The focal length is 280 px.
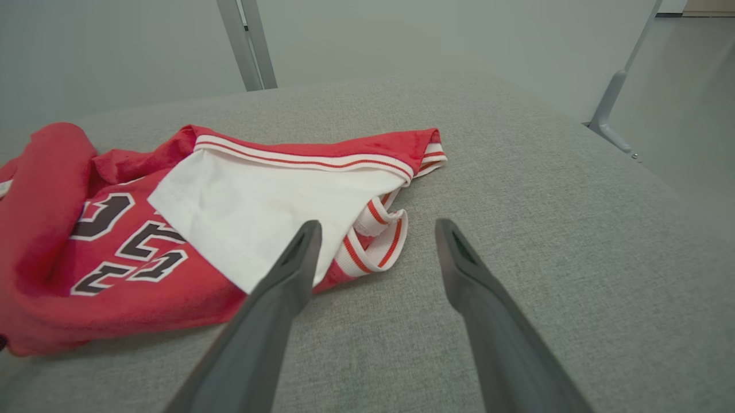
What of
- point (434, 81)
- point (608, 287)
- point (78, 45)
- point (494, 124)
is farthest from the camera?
point (78, 45)

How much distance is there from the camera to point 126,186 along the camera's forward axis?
195 mm

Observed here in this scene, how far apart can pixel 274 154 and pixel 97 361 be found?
15.8 centimetres

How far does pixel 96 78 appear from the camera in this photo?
603 millimetres

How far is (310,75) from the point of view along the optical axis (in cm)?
69.4

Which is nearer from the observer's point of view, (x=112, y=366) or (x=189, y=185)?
(x=112, y=366)

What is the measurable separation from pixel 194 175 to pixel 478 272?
0.184 metres

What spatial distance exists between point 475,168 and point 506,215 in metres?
0.056

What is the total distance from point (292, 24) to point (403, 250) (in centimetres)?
63.7

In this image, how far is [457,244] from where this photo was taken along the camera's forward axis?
0.294 feet

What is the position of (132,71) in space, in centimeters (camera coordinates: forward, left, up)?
(60.9, 51.9, 29.9)

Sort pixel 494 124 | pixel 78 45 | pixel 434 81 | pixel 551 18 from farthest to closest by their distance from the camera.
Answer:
pixel 551 18 → pixel 78 45 → pixel 434 81 → pixel 494 124

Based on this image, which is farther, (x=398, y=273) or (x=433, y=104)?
(x=433, y=104)

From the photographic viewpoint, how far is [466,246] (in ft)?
0.286

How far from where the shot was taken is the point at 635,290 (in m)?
0.167

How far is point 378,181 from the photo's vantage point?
0.631ft

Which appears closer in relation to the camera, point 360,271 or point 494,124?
point 360,271

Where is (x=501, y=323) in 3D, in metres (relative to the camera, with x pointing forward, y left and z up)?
(0.065, -0.031, -0.027)

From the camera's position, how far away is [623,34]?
726 mm

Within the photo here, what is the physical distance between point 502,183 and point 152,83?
77.2 cm

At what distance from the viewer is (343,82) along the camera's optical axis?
16.15 inches

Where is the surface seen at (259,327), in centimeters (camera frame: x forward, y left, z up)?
(6.5, 2.5, -2.8)

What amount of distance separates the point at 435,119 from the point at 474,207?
0.137 metres
